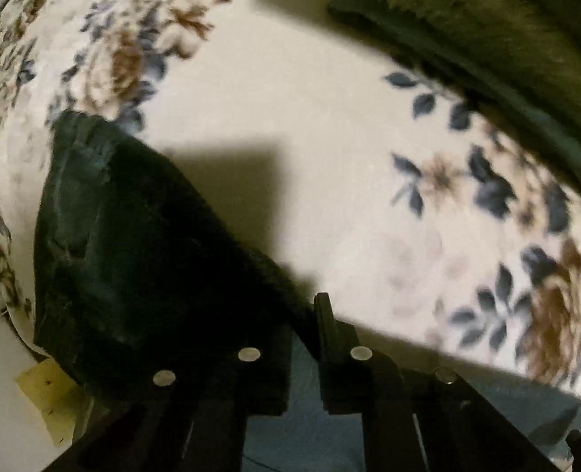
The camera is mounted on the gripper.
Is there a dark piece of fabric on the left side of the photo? Yes, a dark piece of fabric lies on the left side.
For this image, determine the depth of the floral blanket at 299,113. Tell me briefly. The camera is separated from the floral blanket at 299,113 by 21.5cm.
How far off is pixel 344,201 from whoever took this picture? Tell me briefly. The camera sees pixel 344,201 at a depth of 22.2cm.
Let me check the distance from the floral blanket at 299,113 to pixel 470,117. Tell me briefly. As the crow flies, the floral blanket at 299,113 to pixel 470,117 is 15.9cm.
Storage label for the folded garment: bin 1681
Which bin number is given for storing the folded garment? The folded garment should go in bin 1681.
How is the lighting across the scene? The lighting is uneven, with some bright areas and dark shadows.
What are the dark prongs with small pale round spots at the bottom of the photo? The gripper's fingers
